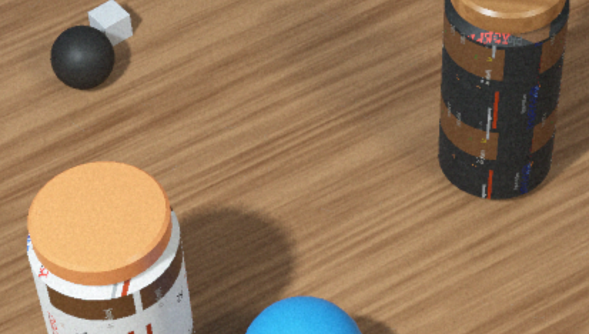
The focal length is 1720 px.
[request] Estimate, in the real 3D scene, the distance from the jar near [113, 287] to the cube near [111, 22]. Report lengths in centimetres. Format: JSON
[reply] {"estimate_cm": 30.0}
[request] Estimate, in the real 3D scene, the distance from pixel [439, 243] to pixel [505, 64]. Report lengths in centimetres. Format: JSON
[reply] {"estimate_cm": 12.5}
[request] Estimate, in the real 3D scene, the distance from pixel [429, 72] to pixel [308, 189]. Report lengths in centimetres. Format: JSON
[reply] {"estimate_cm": 12.0}
